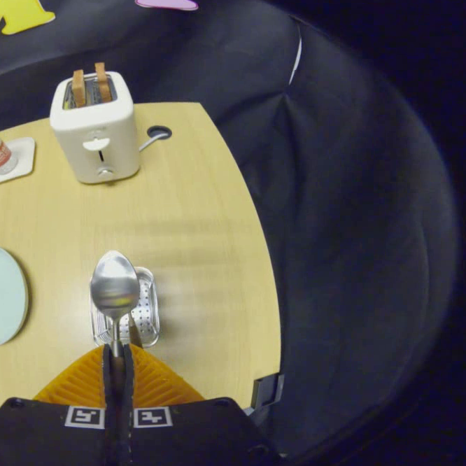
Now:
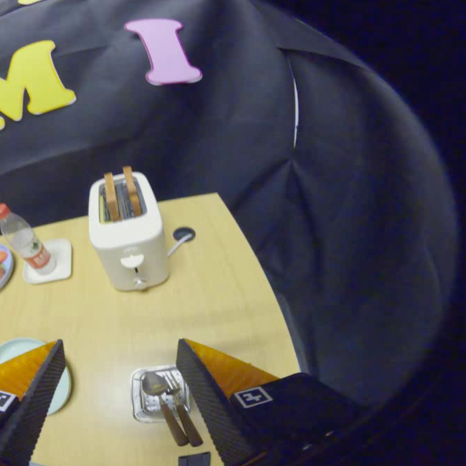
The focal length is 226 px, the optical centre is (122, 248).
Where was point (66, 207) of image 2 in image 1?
[33, 111]
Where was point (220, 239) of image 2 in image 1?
[198, 142]
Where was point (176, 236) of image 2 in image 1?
[150, 134]
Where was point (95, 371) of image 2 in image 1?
[55, 279]
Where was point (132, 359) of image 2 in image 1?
[94, 261]
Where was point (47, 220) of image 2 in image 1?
[12, 124]
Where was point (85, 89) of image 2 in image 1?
[67, 11]
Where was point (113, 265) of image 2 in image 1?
[76, 151]
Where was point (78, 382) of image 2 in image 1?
[37, 293]
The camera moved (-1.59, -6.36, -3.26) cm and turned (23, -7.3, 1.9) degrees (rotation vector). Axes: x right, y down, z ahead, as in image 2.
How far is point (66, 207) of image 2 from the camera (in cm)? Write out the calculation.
Same point in image 1: (33, 111)
Lens distortion: too large to triangulate
Depth ~ 75.2 cm
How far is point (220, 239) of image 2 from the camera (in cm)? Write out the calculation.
Same point in image 1: (198, 142)
Lens distortion: too large to triangulate
Depth ~ 50.8 cm
